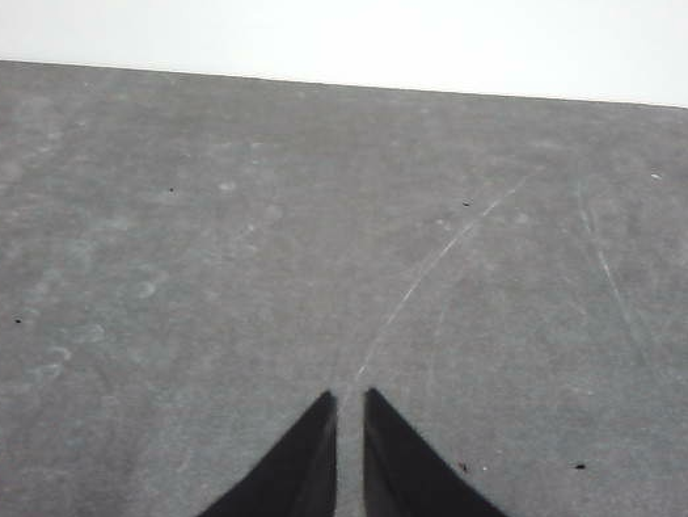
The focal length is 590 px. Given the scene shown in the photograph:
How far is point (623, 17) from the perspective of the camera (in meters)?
0.643

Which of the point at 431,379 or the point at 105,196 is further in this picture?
the point at 105,196

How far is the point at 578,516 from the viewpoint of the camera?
0.785 feet

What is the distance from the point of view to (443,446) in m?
0.263

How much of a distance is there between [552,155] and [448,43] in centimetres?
18.8

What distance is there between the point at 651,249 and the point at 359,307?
0.761 ft

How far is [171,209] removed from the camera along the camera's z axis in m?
0.417

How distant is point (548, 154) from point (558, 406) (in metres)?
0.337

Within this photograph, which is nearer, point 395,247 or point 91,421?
point 91,421

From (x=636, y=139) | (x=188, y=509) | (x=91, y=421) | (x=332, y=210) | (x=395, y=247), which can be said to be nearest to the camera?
(x=188, y=509)

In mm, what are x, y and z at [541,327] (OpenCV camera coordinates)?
(114, 40, 341)

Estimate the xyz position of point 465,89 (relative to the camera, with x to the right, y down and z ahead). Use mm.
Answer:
(142, -196, 692)

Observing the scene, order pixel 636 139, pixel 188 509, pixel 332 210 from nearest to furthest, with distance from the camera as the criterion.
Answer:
pixel 188 509 < pixel 332 210 < pixel 636 139

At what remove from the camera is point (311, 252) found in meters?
0.387

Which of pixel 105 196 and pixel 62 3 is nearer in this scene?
pixel 105 196

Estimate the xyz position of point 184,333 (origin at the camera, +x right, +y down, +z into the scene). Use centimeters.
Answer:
(-8.4, 4.0, 31.1)

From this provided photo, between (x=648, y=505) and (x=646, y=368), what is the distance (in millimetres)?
93

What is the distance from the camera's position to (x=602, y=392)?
0.985 ft

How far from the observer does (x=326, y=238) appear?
405 millimetres

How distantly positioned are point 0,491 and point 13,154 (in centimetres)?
32.1

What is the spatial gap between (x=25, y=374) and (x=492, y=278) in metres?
0.267

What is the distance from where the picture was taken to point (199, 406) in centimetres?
27.1

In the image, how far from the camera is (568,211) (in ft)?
1.534
